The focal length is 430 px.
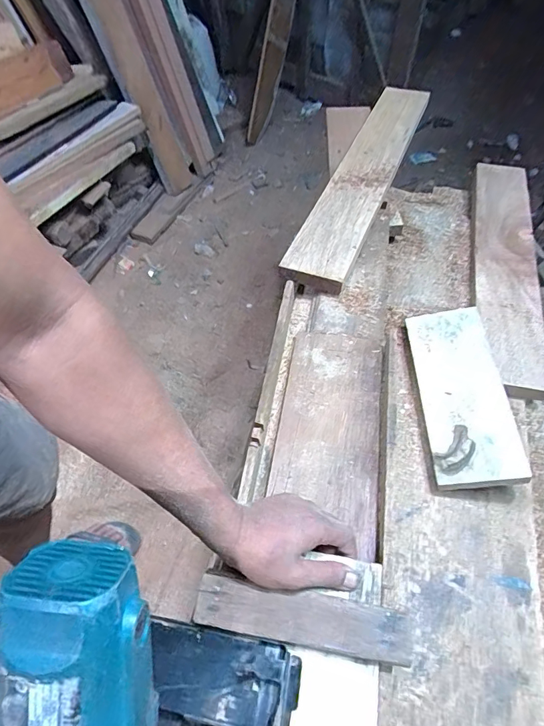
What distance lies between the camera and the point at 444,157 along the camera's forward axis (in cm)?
239.0

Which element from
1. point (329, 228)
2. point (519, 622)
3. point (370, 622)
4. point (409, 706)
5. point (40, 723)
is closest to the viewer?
point (40, 723)

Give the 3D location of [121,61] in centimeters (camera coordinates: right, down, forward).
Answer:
(-55.2, -110.9, 158.2)

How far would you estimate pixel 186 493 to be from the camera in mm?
359

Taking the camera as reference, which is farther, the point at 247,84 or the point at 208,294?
the point at 247,84

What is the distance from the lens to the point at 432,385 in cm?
62.5

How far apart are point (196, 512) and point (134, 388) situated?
0.122m

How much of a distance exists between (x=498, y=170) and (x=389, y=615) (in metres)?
1.038

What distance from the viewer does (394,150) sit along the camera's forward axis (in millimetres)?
895

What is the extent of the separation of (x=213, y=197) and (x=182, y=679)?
1.897m

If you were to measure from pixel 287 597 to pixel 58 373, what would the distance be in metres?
0.280

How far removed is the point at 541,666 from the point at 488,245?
26.84 inches

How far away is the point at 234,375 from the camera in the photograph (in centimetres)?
142.1

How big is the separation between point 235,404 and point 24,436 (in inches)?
30.25

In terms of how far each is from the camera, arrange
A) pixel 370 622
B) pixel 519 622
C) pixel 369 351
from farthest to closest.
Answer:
pixel 369 351 > pixel 519 622 > pixel 370 622

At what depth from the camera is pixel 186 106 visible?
1.850m

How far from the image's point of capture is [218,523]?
0.373 m

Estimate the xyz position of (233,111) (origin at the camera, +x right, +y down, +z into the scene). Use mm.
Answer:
(-216, -1412, 2417)

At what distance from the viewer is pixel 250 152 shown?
2.444 meters

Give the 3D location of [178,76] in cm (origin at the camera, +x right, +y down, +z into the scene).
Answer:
(-37.4, -114.8, 172.2)

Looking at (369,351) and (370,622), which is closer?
(370,622)

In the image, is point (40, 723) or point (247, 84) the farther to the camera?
point (247, 84)

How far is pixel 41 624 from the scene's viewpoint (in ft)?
0.765
